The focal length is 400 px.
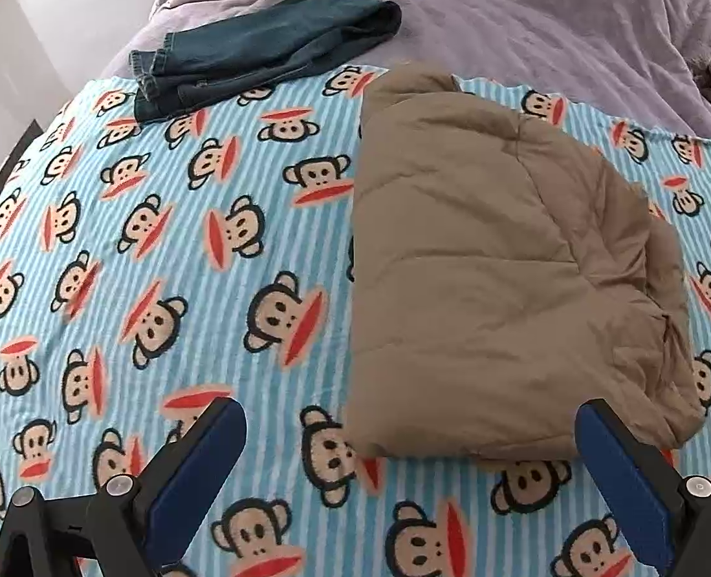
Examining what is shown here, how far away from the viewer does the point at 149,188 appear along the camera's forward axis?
1.420 ft

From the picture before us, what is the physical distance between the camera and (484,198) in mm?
277

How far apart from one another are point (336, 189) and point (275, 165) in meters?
0.079

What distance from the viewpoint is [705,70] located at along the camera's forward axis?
1.674ft

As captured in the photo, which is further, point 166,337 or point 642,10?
point 642,10

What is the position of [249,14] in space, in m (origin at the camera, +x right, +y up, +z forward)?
(-0.212, 0.497, 0.587)

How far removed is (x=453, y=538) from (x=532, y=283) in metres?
0.206

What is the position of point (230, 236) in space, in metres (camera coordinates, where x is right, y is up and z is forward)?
(-0.130, 0.053, 0.396)

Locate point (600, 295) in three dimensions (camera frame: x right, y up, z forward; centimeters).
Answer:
(17.5, -0.6, 24.7)

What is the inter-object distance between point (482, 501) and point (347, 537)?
110mm

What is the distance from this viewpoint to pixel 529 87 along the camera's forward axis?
0.505 meters

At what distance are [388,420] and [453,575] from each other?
14.5 cm

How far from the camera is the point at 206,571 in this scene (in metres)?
0.251

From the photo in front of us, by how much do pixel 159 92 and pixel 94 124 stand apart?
141 millimetres

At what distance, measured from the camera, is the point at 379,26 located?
0.561 metres

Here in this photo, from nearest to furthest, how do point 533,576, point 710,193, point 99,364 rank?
point 533,576
point 99,364
point 710,193

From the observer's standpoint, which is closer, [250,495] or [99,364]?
[250,495]

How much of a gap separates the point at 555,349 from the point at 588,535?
0.182m

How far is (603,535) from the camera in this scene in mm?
243

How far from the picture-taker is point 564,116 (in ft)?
1.547

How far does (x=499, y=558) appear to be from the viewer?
0.247 metres

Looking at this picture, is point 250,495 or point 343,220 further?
point 343,220

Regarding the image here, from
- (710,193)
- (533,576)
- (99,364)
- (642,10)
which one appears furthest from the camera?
(642,10)
